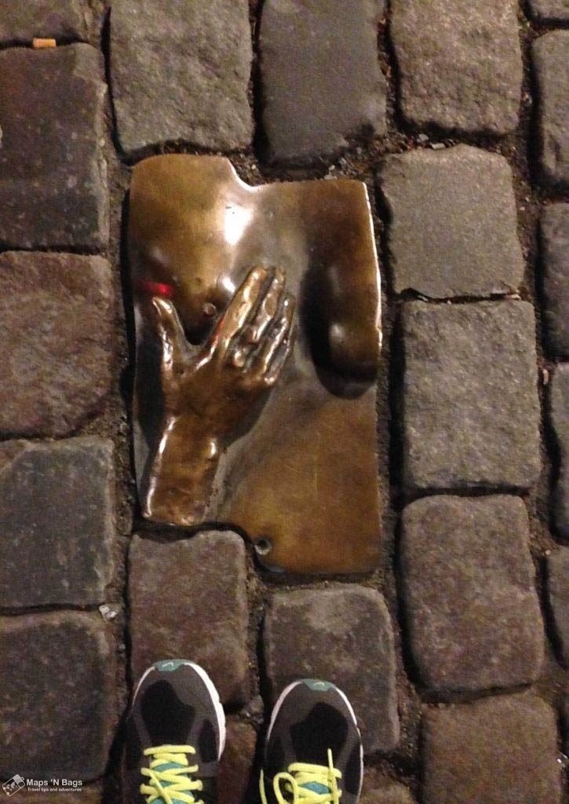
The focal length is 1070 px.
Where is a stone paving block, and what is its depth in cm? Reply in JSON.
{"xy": [470, 593], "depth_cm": 114.1}
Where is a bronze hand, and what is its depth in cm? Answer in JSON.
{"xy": [213, 388], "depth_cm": 107.9}
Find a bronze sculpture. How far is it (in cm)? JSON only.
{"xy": [257, 360], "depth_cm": 108.6}
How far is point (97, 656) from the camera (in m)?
1.12
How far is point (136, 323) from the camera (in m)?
1.12
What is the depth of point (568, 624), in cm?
115.7
